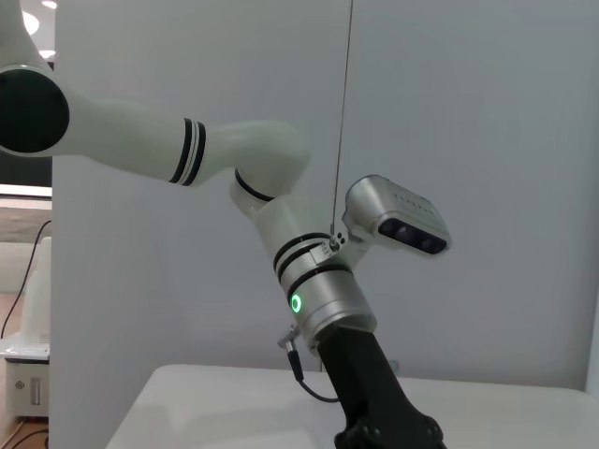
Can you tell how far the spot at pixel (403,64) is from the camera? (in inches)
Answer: 27.6 inches
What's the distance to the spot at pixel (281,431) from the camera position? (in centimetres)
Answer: 59.8 centimetres
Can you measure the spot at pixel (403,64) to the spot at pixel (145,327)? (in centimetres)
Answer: 46.8 centimetres
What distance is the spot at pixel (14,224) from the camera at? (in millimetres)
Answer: 3046 millimetres
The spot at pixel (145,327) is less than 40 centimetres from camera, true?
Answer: No
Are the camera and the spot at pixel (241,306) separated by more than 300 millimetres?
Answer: Yes
